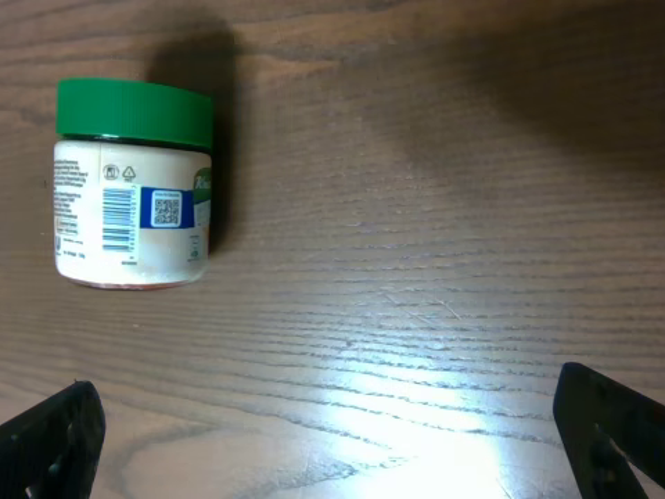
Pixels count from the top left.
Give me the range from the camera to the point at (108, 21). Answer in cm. Looks like 24.0cm.
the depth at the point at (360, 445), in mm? Approximately 221mm.
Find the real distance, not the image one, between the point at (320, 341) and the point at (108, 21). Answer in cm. Close to 20.7cm.
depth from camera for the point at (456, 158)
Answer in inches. Its depth is about 7.5in.
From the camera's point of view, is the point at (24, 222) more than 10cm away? yes
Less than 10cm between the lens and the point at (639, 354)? no
